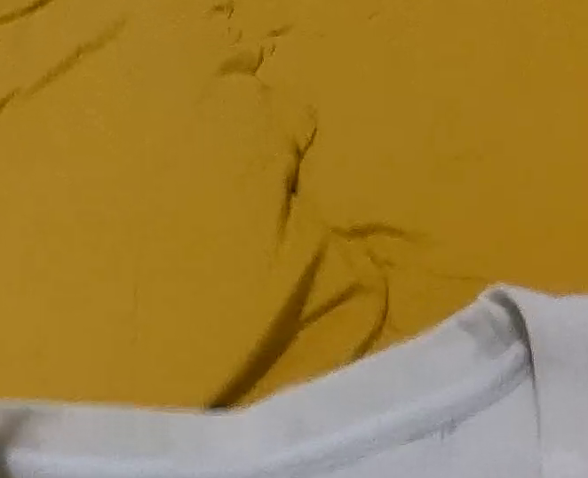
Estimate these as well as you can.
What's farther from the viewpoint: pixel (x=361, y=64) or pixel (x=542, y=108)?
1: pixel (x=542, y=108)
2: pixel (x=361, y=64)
2: pixel (x=361, y=64)
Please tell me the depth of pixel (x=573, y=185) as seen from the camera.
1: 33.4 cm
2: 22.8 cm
2: 22.8 cm
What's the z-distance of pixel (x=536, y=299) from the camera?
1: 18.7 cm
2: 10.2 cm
1: 18.7 cm
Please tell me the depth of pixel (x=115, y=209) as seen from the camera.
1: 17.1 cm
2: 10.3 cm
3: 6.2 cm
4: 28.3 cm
4: 28.3 cm
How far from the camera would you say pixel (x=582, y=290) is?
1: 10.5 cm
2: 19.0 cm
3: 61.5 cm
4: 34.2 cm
2: 19.0 cm
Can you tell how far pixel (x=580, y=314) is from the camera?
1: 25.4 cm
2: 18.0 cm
2: 18.0 cm
